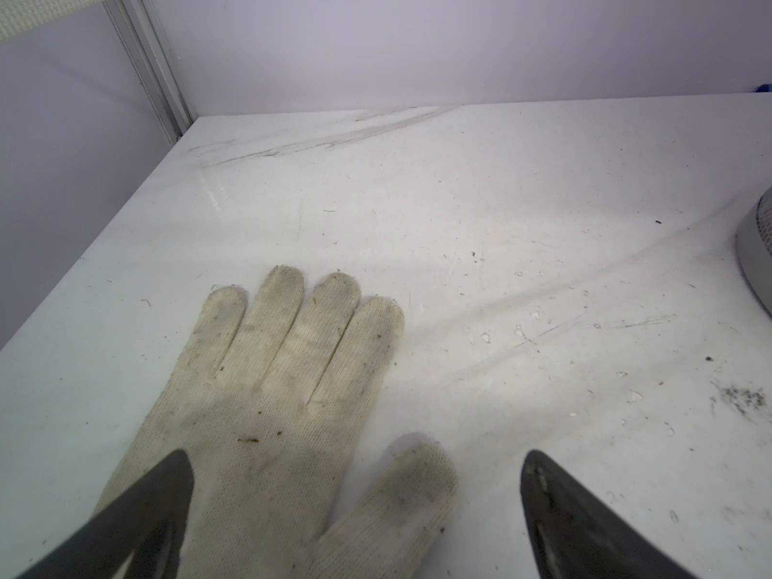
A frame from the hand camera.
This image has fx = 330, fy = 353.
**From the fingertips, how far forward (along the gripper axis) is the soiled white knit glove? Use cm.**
5.8

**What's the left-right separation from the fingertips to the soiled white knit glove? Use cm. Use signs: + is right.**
-4.6

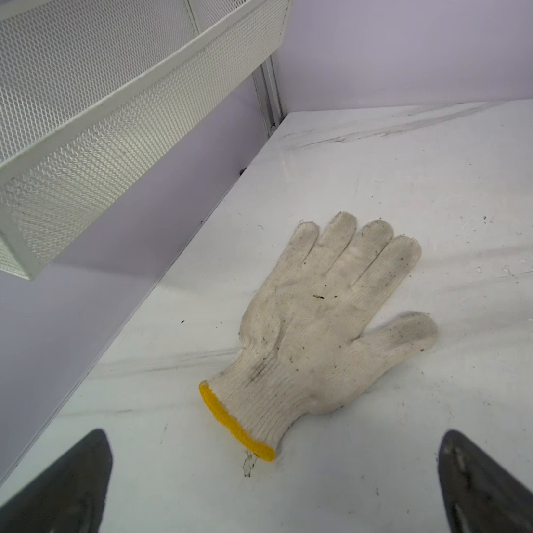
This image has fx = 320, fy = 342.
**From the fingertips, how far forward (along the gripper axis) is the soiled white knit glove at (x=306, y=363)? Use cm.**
12.2

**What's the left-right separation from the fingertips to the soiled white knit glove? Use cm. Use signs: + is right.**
2.4

